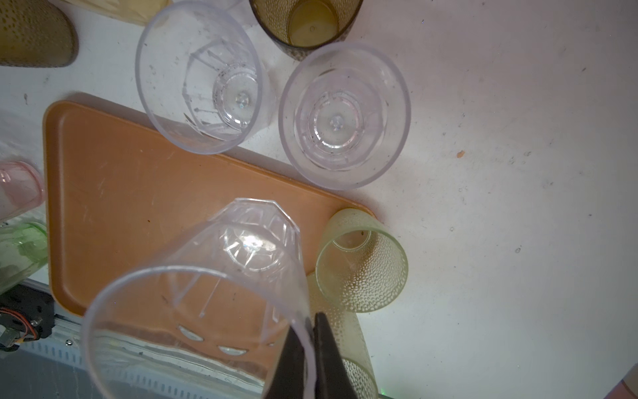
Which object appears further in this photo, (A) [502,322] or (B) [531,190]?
(A) [502,322]

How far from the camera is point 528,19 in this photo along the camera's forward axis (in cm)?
19.2

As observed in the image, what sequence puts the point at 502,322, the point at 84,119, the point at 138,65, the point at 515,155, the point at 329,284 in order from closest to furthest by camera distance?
the point at 138,65, the point at 329,284, the point at 515,155, the point at 84,119, the point at 502,322

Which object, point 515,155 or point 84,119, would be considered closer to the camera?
point 515,155

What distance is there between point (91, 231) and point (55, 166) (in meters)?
0.079

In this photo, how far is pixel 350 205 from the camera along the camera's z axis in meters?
0.247

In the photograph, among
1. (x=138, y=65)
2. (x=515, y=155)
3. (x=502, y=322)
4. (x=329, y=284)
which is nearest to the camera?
(x=138, y=65)

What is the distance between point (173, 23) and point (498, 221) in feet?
1.098

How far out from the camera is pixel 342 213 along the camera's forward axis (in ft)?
0.742

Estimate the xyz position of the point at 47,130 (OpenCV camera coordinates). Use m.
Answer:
(-0.279, -0.069, 0.241)

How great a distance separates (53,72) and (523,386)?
667 millimetres

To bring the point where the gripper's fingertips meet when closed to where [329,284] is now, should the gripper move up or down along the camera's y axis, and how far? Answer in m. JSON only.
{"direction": "down", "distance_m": 0.021}

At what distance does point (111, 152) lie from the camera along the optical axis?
250 mm

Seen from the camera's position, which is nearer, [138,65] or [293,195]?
[138,65]

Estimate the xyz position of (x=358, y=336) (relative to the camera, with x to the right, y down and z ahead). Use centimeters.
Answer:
(4.4, 10.8, 18.7)

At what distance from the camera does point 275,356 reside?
0.384 feet

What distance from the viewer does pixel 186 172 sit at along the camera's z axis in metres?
0.250

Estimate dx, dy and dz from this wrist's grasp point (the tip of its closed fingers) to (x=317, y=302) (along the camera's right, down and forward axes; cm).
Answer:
(1.2, 4.2, 12.0)

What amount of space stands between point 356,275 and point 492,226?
159mm

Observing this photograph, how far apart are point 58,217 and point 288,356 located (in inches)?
14.41

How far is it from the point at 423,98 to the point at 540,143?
12.3cm

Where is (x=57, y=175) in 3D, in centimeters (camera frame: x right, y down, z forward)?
(-29.1, -2.6, 26.1)

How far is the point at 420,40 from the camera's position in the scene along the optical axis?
202 mm

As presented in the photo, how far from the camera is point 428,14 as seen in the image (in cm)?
19.7

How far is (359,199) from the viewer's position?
24.7cm

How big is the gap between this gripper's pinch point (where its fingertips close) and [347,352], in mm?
93

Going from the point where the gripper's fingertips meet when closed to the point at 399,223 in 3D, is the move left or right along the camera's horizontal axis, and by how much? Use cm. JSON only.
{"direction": "right", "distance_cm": 10.6}
